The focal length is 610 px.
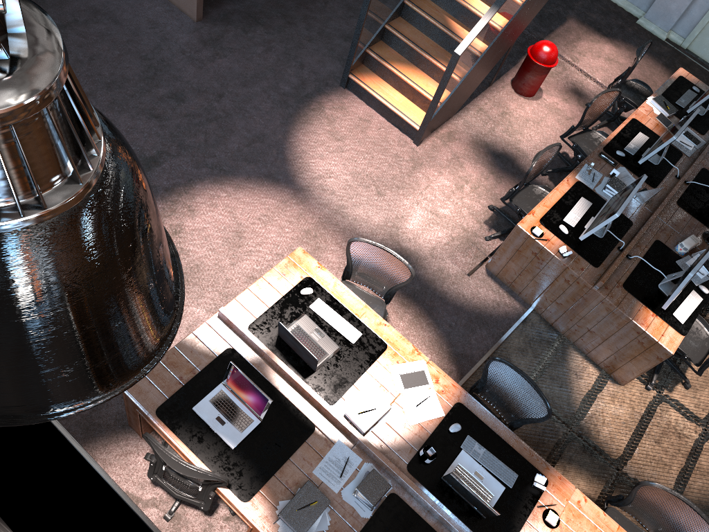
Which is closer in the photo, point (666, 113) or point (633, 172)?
point (633, 172)

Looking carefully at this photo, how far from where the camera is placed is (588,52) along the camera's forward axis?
351 inches

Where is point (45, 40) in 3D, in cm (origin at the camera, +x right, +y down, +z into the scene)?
(-31, -23, 61)

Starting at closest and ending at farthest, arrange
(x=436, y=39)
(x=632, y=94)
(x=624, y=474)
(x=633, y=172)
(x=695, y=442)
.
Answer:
1. (x=624, y=474)
2. (x=695, y=442)
3. (x=633, y=172)
4. (x=436, y=39)
5. (x=632, y=94)

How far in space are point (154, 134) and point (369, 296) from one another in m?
2.82

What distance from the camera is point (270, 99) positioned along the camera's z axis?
22.4 ft

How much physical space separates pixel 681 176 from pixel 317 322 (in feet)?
15.0

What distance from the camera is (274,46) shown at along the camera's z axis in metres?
7.33

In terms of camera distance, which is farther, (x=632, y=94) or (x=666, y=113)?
(x=632, y=94)

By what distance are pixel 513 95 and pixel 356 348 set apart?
4.83 m

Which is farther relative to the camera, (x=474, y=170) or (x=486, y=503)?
(x=474, y=170)

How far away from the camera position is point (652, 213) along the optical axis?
6195 millimetres

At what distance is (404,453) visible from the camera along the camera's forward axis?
13.9 ft

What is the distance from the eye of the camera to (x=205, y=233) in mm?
5686

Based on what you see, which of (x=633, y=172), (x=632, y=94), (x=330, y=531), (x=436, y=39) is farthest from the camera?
(x=632, y=94)

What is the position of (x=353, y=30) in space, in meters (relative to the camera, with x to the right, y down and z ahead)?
(-0.01, -3.02, 7.88)

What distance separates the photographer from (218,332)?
440 centimetres

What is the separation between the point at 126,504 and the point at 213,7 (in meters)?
5.73

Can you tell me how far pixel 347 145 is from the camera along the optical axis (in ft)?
22.1

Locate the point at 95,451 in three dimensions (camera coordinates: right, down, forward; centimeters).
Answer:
(-188, 135, 446)

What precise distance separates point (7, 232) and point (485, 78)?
26.2 feet

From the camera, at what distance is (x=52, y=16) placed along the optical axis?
6720mm

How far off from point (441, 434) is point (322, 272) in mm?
1528
